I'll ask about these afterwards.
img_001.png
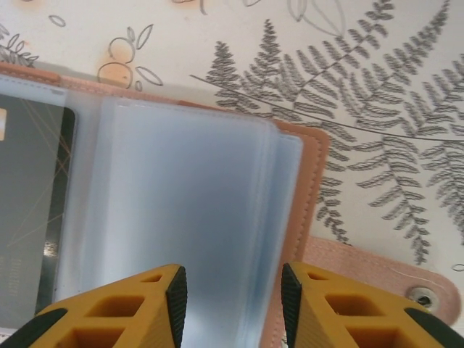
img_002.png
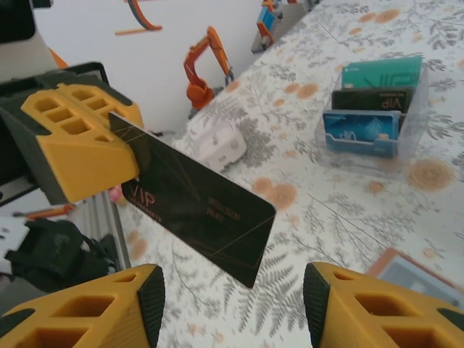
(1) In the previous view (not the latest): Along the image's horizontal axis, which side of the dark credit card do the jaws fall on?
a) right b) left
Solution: a
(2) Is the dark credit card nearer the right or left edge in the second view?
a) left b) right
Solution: b
